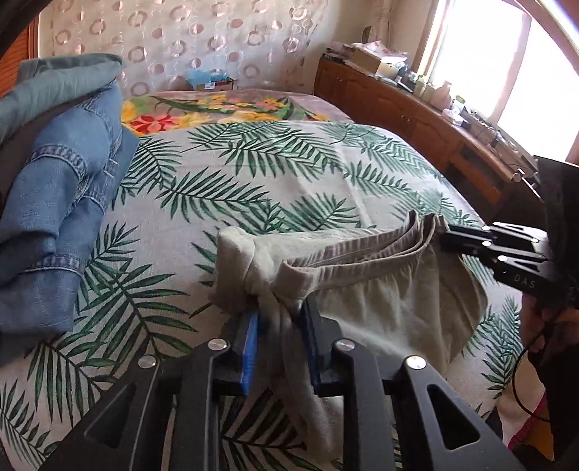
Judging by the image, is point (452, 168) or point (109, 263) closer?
point (109, 263)

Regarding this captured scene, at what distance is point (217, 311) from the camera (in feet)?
0.462

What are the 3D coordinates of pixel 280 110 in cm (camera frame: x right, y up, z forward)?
(-4.1, 62.5, 105.1)

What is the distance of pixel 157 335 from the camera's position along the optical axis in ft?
0.394

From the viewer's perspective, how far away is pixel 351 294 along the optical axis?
14.7 cm

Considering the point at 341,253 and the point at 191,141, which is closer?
the point at 341,253

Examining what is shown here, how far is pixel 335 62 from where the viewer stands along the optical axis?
1.572 m

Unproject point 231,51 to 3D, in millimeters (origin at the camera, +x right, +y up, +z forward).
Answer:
(-439, 1460, 1386)

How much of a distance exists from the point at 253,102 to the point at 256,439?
1.275 m

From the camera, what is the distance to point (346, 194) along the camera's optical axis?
0.247 metres

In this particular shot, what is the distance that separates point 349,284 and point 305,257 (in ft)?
0.117

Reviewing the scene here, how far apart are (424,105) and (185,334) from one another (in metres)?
1.624

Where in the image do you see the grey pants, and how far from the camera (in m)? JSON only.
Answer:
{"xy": [367, 292], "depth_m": 0.149}

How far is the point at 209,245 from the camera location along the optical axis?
0.171 metres

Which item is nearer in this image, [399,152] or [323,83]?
[399,152]

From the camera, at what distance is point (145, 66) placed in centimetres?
115.3

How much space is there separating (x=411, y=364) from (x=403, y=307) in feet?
0.323

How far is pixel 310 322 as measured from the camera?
93mm
